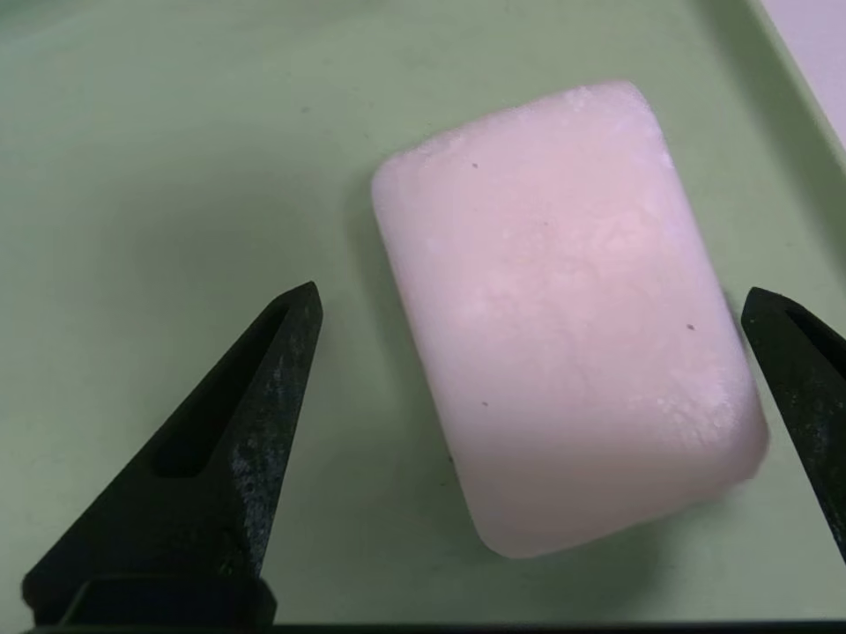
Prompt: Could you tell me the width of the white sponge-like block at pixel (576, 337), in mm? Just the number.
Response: 57

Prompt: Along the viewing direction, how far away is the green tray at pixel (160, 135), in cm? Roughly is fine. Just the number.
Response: 14

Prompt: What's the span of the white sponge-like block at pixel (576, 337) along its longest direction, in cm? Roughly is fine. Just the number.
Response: 8

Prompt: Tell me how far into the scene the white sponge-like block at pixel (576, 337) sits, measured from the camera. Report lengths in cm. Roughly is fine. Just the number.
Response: 11

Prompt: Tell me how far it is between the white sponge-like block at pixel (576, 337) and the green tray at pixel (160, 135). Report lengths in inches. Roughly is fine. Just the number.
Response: 4

